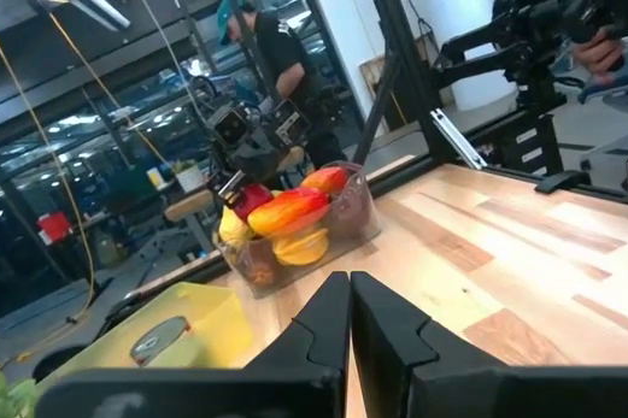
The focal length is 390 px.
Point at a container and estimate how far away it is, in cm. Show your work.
Location: (326, 228)
Edges: (229, 264), (370, 194)
Span in the image = √((370 − 229)² + (264 − 194)²) = 157 px
Real span ≈ 23.9 cm
Depth = focal length × real span / span in the image = 390 × 23.9 / 157 = 59.4 cm
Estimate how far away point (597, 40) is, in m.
0.671
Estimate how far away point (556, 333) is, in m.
0.306
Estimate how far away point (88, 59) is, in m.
4.397
